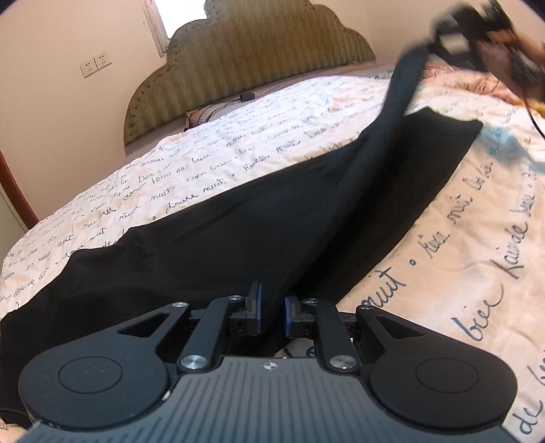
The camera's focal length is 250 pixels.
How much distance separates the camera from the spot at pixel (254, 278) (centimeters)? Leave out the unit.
17.9
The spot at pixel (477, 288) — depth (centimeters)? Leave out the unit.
11.8
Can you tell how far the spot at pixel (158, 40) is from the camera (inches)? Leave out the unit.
41.8
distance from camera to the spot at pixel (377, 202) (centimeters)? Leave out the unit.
20.4
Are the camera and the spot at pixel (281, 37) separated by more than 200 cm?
no
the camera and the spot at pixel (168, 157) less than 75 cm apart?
yes
